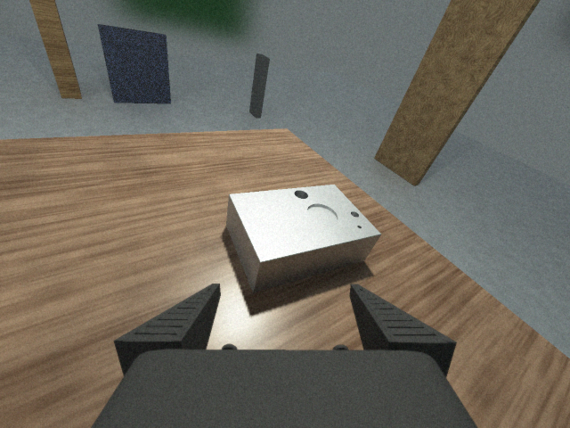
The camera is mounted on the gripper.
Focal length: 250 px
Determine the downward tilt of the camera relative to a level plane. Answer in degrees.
39°.
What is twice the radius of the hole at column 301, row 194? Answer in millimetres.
17mm.
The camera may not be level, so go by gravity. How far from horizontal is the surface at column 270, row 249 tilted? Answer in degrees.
0°.
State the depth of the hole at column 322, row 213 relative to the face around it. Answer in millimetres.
3mm.
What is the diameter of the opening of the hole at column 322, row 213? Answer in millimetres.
35mm.
